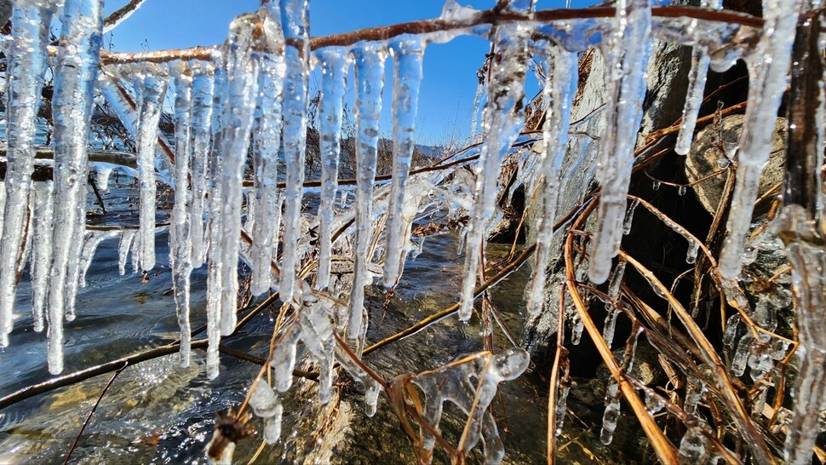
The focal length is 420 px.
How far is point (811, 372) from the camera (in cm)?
31.1
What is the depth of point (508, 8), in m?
0.306
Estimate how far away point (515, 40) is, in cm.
31.5
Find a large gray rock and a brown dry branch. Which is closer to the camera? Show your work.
Large gray rock: pixel (587, 150), depth ≈ 96.7 cm
Brown dry branch: pixel (438, 26), depth ≈ 31.3 cm
Compare the depths: 31.3 < 96.7
Closer: brown dry branch
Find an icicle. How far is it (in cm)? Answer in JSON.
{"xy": [234, 154], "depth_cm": 34.0}
